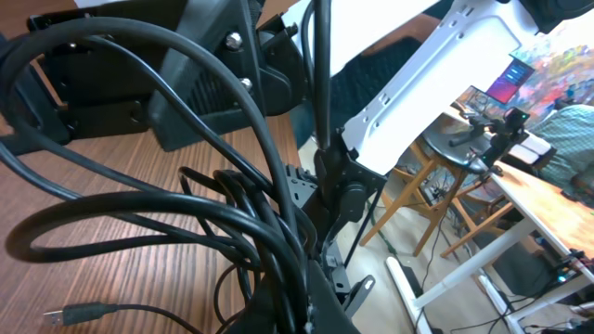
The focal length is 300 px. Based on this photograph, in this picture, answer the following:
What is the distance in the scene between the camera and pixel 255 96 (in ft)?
0.504

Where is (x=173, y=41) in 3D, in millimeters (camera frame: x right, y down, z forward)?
(-37, -38, 89)

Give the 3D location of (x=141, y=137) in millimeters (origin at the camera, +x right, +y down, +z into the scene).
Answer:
(-227, -44, 435)

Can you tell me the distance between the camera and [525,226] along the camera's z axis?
4.008 ft

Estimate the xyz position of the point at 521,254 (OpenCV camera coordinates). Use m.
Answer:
(1.544, 0.600, 2.056)

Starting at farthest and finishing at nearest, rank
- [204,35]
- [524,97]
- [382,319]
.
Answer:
[524,97] > [382,319] > [204,35]

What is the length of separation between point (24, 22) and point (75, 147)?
31.5 centimetres

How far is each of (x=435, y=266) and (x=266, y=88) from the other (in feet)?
6.986

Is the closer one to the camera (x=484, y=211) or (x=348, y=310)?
(x=348, y=310)

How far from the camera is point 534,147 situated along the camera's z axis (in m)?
1.284

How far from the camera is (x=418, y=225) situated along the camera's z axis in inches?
89.98

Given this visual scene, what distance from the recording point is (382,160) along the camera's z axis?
32.9cm

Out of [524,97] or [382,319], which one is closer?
[382,319]

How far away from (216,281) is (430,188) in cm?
252.5

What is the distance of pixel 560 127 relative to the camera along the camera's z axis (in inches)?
69.69

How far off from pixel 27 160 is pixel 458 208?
2.501 m

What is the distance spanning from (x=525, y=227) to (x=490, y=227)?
39.81 inches

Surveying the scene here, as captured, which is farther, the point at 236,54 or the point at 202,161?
the point at 202,161

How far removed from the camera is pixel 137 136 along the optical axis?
1.423 ft

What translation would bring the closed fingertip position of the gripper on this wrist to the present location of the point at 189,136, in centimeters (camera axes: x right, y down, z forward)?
(-3.8, -4.5, 1.2)

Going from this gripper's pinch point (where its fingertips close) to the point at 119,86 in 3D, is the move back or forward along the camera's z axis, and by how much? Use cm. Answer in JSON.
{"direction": "forward", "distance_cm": 6.7}

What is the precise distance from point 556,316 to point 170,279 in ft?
7.896

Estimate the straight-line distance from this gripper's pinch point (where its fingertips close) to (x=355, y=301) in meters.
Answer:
0.281

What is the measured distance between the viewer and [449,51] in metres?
0.267

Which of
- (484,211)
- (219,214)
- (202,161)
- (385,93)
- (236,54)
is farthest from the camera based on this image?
(484,211)

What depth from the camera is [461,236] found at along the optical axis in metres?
2.400

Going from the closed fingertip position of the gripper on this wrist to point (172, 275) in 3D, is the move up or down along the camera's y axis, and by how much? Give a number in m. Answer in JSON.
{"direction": "down", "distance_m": 0.078}
